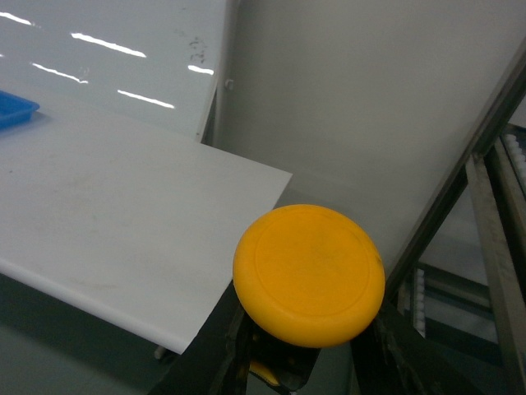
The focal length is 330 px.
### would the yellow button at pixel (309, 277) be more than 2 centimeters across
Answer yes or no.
Yes.

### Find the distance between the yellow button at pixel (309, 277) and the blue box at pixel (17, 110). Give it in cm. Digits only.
94.0

